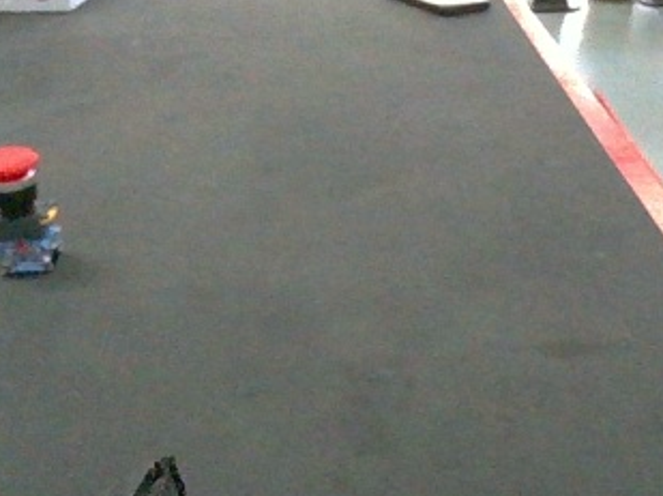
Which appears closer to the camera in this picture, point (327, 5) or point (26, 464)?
point (26, 464)

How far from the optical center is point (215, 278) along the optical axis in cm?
58.4

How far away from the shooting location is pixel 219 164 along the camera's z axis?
76.3 cm

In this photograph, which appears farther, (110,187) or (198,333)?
(110,187)

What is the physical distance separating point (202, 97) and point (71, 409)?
0.52 meters

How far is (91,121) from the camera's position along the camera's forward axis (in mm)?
871

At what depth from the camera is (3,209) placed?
580 mm

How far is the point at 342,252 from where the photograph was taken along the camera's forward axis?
60.8 centimetres

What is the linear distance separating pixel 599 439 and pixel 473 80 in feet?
1.94

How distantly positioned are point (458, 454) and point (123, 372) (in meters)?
0.20

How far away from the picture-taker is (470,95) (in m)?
0.90

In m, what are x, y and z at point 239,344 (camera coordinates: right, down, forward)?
(-0.053, 0.057, 0.513)

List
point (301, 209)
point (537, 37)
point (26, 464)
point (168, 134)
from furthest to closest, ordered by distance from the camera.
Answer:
point (537, 37) > point (168, 134) > point (301, 209) > point (26, 464)

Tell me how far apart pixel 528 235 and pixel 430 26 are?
592mm

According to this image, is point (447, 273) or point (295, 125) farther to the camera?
point (295, 125)

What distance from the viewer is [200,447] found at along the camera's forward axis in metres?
0.43

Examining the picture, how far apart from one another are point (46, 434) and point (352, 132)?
45.1 cm

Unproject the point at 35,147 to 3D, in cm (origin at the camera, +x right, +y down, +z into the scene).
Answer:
(-26.1, -8.9, 81.7)

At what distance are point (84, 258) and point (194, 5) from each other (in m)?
0.74

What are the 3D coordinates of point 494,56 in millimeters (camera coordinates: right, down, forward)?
(194, -226, 1017)

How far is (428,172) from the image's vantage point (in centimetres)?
73.1

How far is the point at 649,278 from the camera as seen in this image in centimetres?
55.4

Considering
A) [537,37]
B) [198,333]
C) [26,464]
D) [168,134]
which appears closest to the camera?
[26,464]
